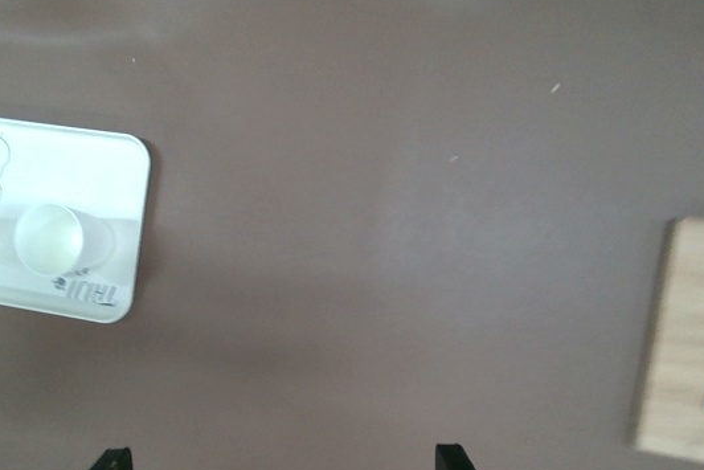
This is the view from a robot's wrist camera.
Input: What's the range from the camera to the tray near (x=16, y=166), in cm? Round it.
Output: 61
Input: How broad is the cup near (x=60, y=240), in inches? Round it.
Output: 3
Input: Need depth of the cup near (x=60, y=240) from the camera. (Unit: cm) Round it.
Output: 55
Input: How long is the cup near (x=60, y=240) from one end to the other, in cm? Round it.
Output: 10
